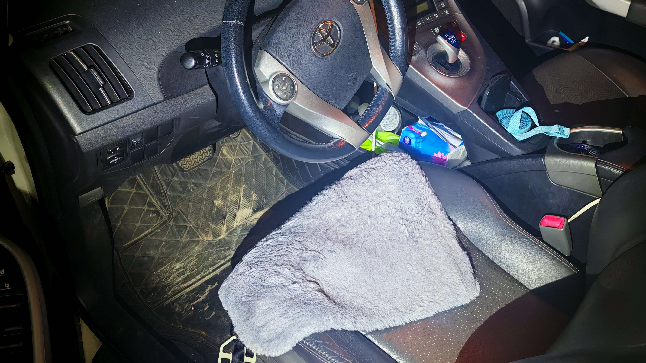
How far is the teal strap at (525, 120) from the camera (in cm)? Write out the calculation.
Edges: (496, 113), (569, 134)
Actual size ~ 14.5 cm
Apparent size = sqrt((569 - 496)**2 + (134 - 113)**2) = 76 px
Focal length ~ 580 px
Distance from the camera = focal length * actual size / apparent size = 580 * 14.5 / 76 = 110.7 cm
